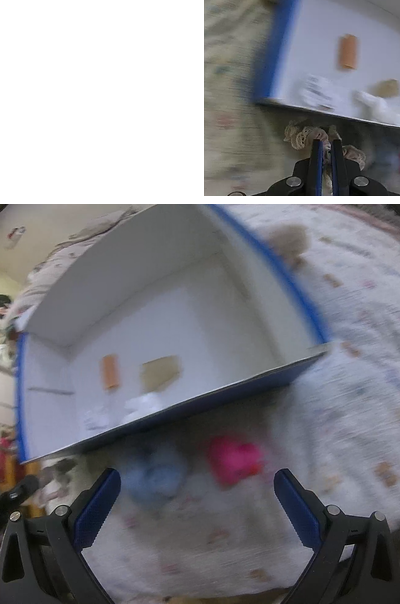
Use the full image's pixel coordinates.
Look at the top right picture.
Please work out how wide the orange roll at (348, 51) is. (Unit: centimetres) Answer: Approximately 3 centimetres.
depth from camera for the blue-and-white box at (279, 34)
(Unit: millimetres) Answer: Approximately 123 millimetres.
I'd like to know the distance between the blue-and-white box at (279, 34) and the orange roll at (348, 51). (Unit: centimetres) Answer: Approximately 16 centimetres.
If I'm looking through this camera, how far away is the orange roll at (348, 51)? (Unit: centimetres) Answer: Approximately 27 centimetres.
